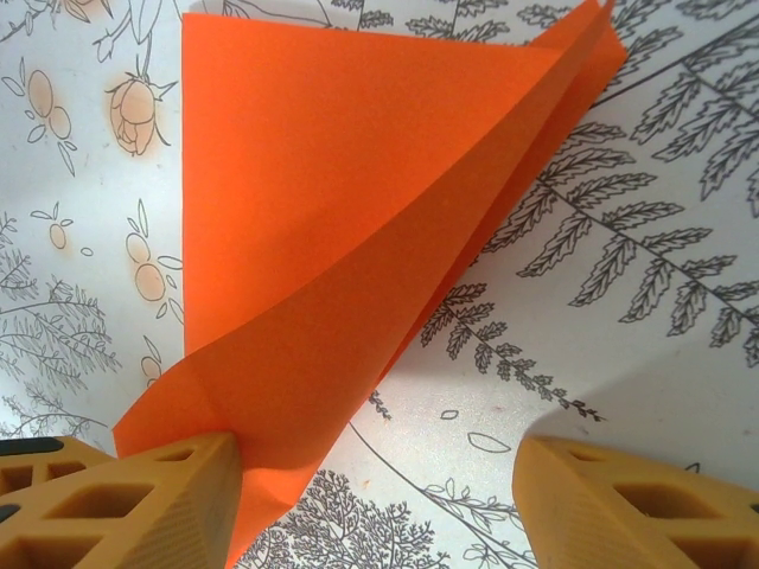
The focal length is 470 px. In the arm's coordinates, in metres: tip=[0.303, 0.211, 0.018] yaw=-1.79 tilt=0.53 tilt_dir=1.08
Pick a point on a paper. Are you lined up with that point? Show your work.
Paper: at (332, 237)
Where the gripper would land: (407, 426)
Offset right in the picture ≈ -0.014 m
Offset up in the picture ≈ 0.041 m
Picture right, in the arm's axes = (cos(yaw), sin(yaw)) = (cos(-1.79), sin(-1.79)) = (-0.217, -0.976)
Picture up, in the arm's axes = (-sin(yaw), cos(yaw)) = (0.976, -0.217)
Move = offset right × picture right + offset up × picture up = -0.014 × (-0.217, -0.976) + 0.041 × (0.976, -0.217) = (0.043, 0.005) m
Target = tip + move = (0.303, 0.211) + (0.043, 0.005) = (0.346, 0.216) m
Length of the move = √(0.043² + 0.005²) = 0.043 m
Lined up (within 0.02 m)? 0.043 ≥ 0.02, so no
